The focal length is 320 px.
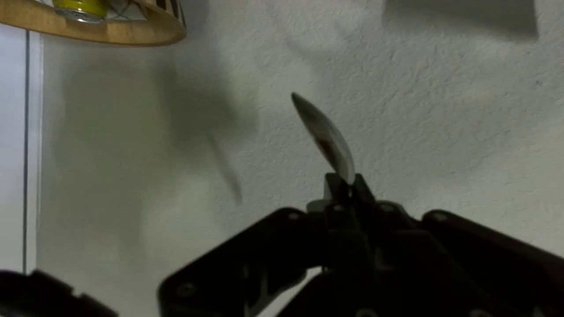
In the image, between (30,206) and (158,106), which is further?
(30,206)

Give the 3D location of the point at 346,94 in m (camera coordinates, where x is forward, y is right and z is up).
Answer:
(0.419, 0.081, 0.084)

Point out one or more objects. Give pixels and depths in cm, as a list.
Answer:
- spoon bowl [326,136]: 16.4 cm

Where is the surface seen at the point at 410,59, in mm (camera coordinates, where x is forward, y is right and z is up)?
(377, 148, 117)

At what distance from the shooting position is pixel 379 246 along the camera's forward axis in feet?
0.390

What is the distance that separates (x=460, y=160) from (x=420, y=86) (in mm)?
93

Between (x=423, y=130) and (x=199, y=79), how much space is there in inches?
14.83

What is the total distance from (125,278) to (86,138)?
1.114ft

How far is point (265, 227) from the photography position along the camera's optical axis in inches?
4.42

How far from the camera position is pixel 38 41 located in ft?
2.859

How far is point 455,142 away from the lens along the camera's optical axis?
0.355 m

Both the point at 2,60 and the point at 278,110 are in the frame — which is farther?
the point at 2,60

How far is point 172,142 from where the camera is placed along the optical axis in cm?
60.4

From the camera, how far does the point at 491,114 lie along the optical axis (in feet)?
1.105

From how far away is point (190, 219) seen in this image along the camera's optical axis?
586 millimetres

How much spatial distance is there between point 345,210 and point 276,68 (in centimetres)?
38.5

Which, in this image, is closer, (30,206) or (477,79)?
(477,79)

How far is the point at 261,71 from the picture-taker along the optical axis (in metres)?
0.490
